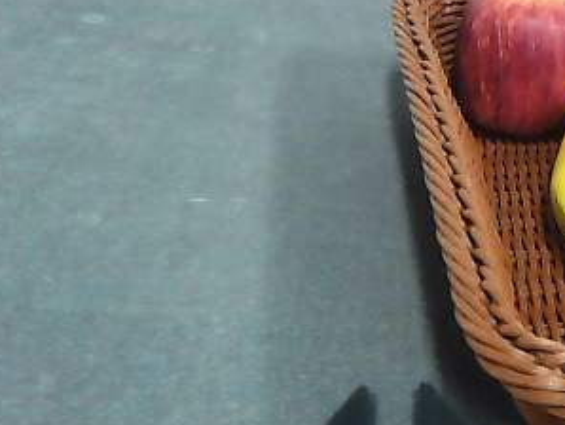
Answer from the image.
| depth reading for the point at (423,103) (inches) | 13 |
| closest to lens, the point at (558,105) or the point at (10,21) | point at (558,105) |
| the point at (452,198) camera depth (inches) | 10 |
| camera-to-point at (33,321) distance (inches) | 12 |
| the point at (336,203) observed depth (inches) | 14 |
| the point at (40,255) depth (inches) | 13 |
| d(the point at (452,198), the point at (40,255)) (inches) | 6 |
